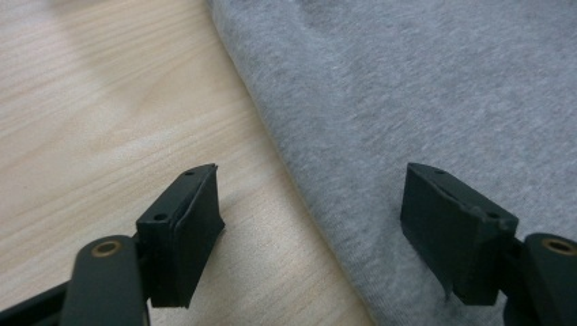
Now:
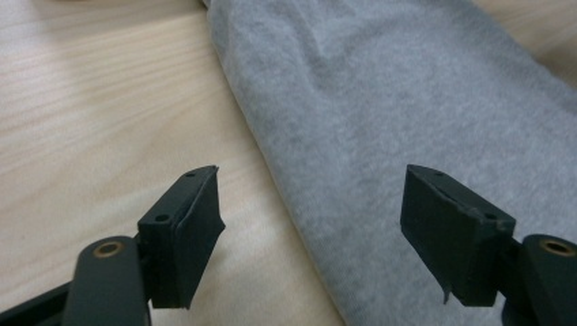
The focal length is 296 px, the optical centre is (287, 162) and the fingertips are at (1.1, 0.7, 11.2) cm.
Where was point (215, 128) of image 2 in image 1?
[207, 79]
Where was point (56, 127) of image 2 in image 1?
[55, 90]
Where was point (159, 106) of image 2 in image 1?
[153, 64]
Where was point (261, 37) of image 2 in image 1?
out of view
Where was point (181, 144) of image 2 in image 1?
[173, 97]
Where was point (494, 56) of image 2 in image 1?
out of view
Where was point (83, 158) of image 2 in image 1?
[80, 116]
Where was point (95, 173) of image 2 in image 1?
[91, 128]
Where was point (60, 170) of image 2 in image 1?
[59, 128]
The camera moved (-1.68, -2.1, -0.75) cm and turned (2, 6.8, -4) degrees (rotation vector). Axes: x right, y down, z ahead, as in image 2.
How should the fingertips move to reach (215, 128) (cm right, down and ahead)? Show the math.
In image 1: (207, 79)
Lens distortion: small
With the camera's turn undone = (207, 79) rotated by (-2, -6.8, 4) degrees = (175, 80)
Disparity in y = 80 - 128 = -48 px
Pixels from centre = 80 - 162 = -82 px
Depth = (focal length * move down - pixels from centre * move ahead) / disparity = (296 * (-2.1) - (-82) * (-0.75)) / (-48) = (-621.6 - 61.5) / (-48) = -683.1 / (-48) = 14.2 cm
Right of the camera = (x - centre x) * depth / focal length = (215 - 287) * 14.2 / 296 = -3.5 cm
Down from the camera = (y - centre y) * depth / focal length = (128 - 162) * 14.2 / 296 = -1.6 cm
Offset = (right, down, depth) - fingertips = (-3.5, -1.6, 14.2) - (1.1, 0.7, 11.2) = (-4.6, -2.3, 3.0) cm
Between the fingers? no
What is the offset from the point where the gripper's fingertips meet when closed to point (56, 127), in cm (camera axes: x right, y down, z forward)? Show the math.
In image 1: (55, 90)
Lens distortion: small
With the camera's turn undone = (55, 90) rotated by (-2, -6.8, 4) degrees = (1, 75)
Disparity in x = 1 - 56 = -55 px
Pixels from centre = 1 - 287 = -286 px
Depth = (focal length * move right - pixels from centre * move ahead) / disparity = (296 * (-1.68) - (-286) * (-0.75)) / (-55) = (-497.28 - 214.5) / (-55) = -711.78 / (-55) = 12.9 cm
Right of the camera ~ -10.2 cm
Down from the camera ~ -1.6 cm
Offset = (right, down, depth) - fingertips = (-10.2, -1.6, 12.9) - (1.1, 0.7, 11.2) = (-11.3, -2.3, 1.7) cm
Between the fingers? no
